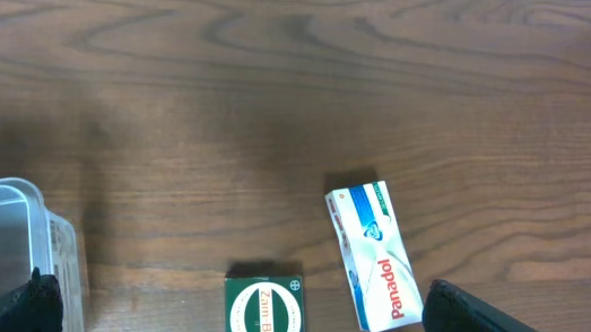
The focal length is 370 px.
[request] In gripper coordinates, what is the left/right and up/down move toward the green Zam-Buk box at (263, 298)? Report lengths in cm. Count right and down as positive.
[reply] (1.6, 14.0)
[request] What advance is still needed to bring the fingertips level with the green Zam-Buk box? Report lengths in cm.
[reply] 15.1
